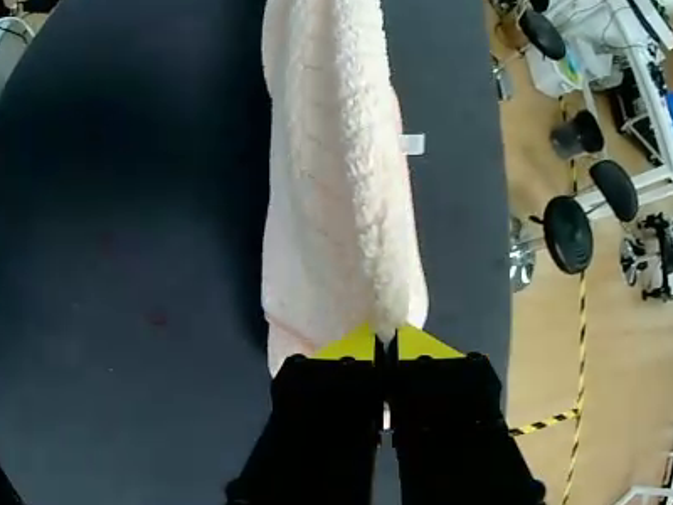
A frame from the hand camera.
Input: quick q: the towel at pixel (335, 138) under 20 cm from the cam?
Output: yes
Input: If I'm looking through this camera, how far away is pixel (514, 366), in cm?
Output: Maybe 134.8 cm.
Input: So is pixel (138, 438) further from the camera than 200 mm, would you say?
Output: yes
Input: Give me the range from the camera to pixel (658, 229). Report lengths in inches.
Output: Approximately 72.0 in.
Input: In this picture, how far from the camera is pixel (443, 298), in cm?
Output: I'd say 40.2 cm.
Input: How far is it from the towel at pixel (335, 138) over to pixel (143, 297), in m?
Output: It comes to 0.266 m.
